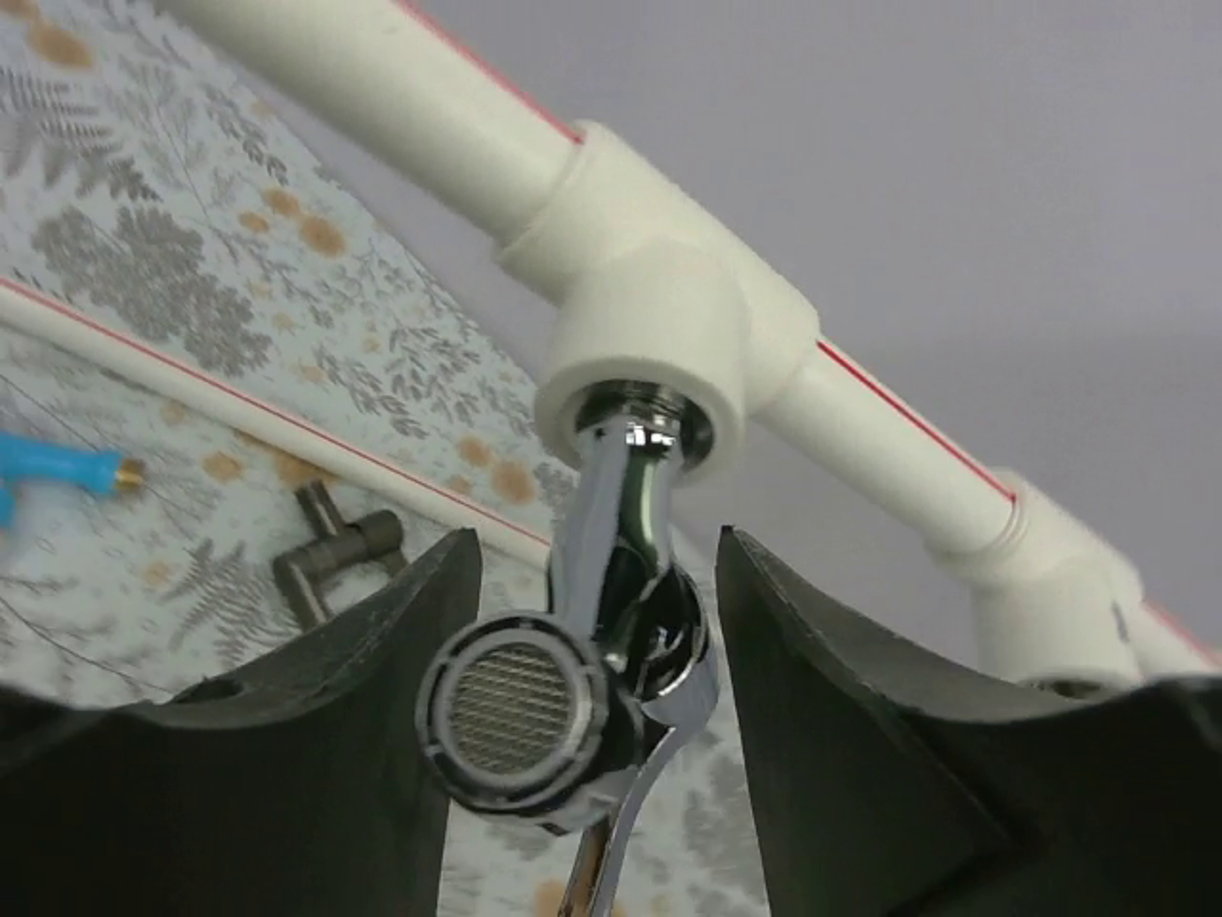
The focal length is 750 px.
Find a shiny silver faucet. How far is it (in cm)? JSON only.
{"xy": [554, 715], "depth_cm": 8.1}
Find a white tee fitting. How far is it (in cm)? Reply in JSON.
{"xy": [663, 297], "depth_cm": 12.9}
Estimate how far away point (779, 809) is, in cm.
10.4
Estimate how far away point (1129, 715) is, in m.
0.040
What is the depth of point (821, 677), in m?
0.083
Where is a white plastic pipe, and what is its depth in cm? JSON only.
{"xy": [837, 415], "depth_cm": 16.8}
